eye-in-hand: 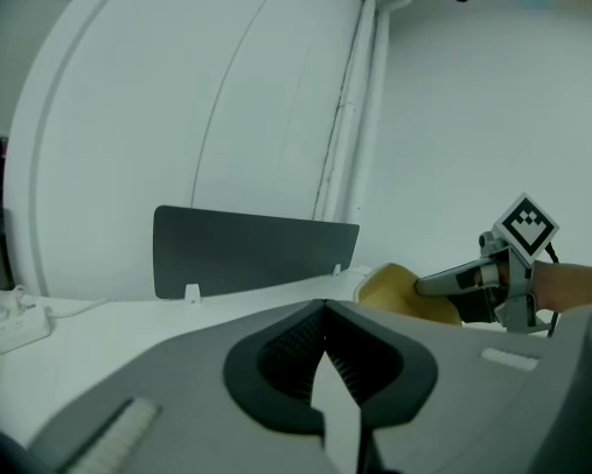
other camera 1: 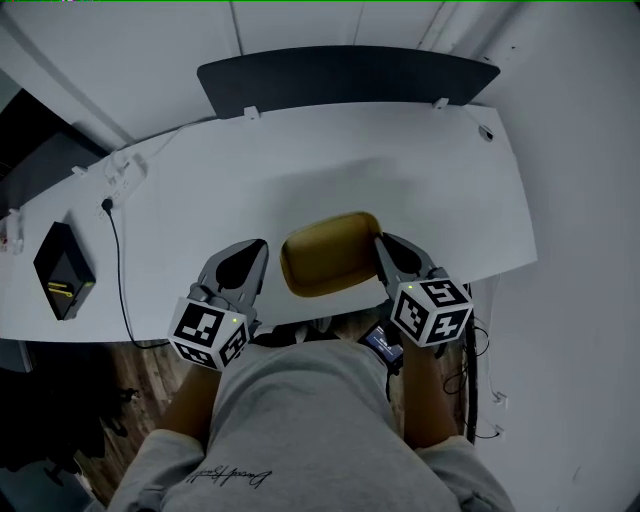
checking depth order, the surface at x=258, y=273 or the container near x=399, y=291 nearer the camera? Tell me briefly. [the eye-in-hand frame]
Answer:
That would be the container near x=399, y=291.
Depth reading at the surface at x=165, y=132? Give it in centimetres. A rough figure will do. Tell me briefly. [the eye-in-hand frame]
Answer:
Roughly 38 centimeters.
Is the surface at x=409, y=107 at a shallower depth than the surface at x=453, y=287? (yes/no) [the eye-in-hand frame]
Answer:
no
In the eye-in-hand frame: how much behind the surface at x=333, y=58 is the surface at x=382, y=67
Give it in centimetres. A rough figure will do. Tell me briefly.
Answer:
Roughly 11 centimeters farther from the camera.
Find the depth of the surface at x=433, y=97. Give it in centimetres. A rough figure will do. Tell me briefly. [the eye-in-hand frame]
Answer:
I'd estimate 63 centimeters.
